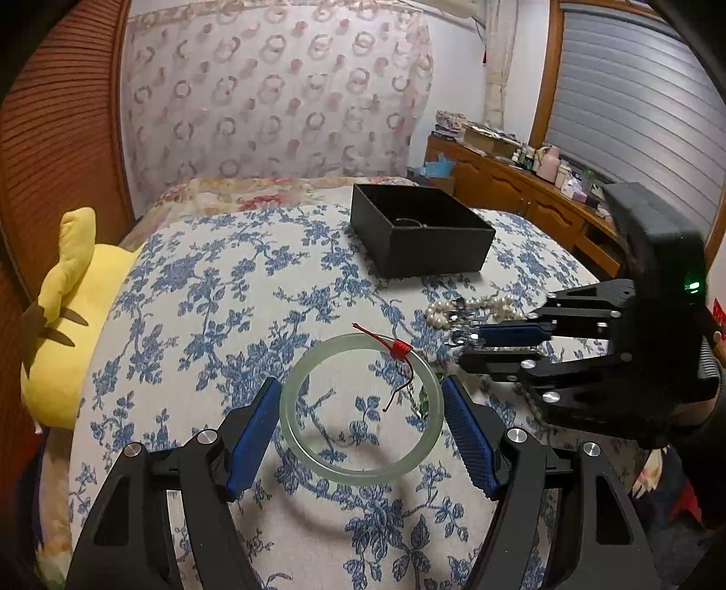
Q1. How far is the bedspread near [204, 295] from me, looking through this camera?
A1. 22.9cm

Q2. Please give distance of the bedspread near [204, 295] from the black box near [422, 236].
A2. 21.1cm

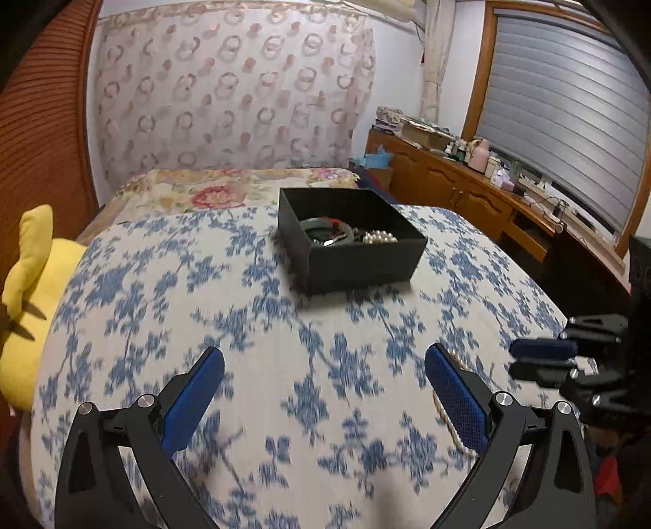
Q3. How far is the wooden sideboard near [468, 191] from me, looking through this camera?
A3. 128.8cm

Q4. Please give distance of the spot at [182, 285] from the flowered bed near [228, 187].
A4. 102.5cm

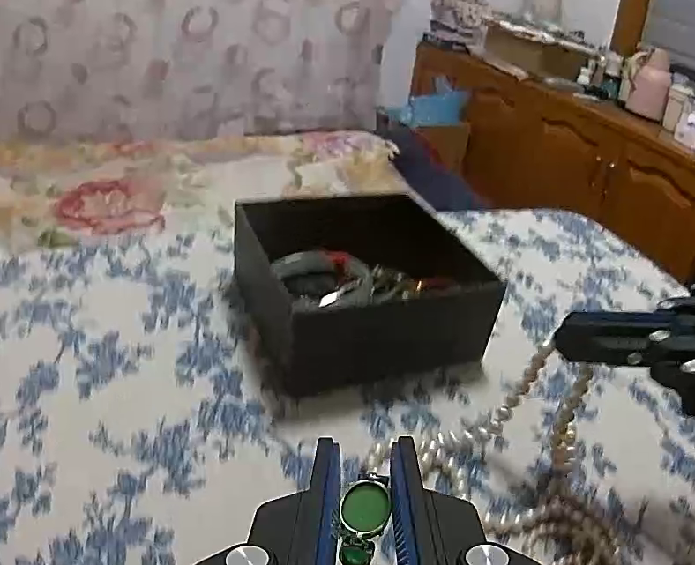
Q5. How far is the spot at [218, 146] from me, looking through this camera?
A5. 138.3cm

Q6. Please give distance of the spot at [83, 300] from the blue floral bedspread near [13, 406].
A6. 10.2cm

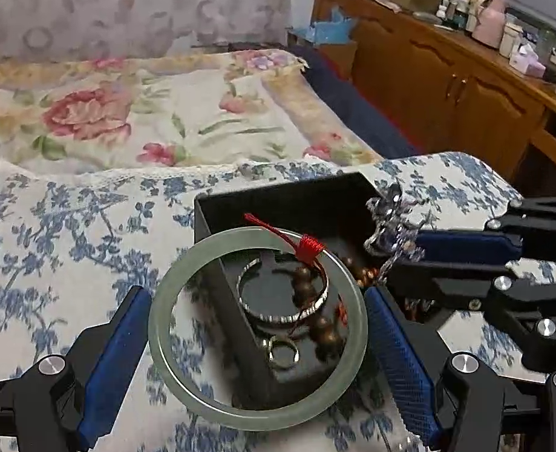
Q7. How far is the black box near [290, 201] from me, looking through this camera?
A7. 26.2cm

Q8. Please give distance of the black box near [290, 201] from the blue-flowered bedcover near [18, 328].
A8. 20.9cm

